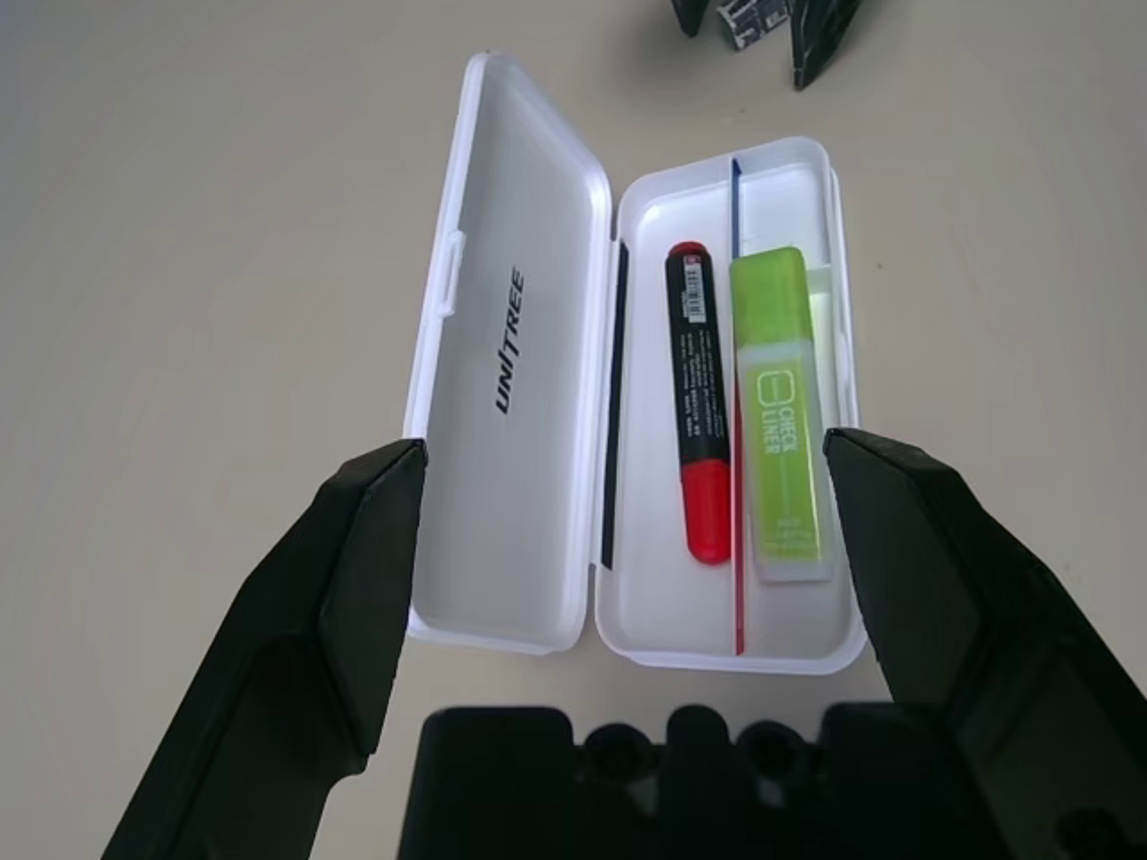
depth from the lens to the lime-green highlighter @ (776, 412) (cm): 23.1
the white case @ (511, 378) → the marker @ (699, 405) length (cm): 6.7
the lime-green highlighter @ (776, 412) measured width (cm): 2.4
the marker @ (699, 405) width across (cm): 1.7
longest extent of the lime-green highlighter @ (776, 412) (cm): 11.1
